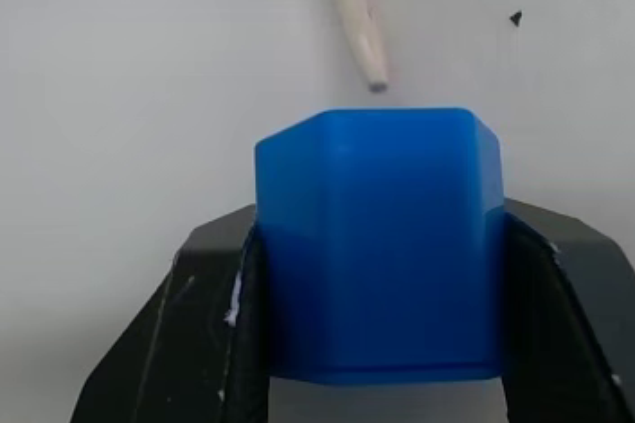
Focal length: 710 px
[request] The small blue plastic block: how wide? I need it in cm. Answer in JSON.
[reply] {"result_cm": 2.8}
